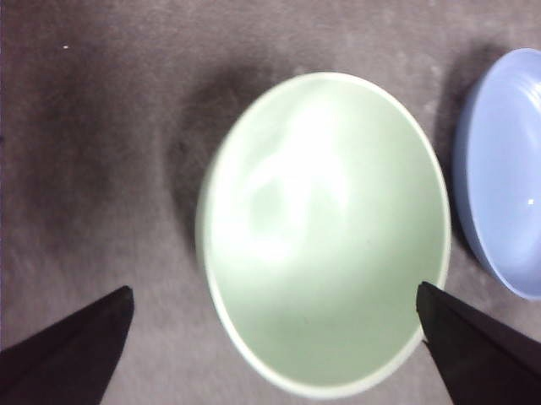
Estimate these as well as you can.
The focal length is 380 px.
> How long is a straight line from the fingertips to the green bowl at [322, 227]?
It measures 10.9 cm.
